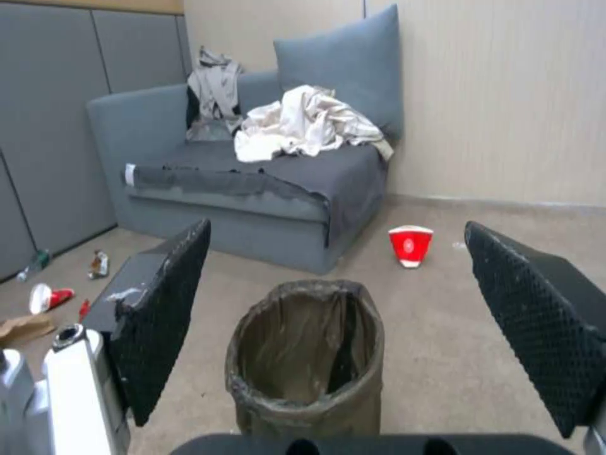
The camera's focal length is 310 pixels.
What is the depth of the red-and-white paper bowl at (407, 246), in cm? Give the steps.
Real size ≈ 13.2 cm
Opposite edges: (392, 246), (430, 246)
Size in the image = 430 - 392 = 38 px
Depth = focal length × real size / size in the image = 310 × 13.2 / 38 = 107.7 cm
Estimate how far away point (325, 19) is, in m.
1.61
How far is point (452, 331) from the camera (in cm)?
86.2
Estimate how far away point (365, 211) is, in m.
1.31
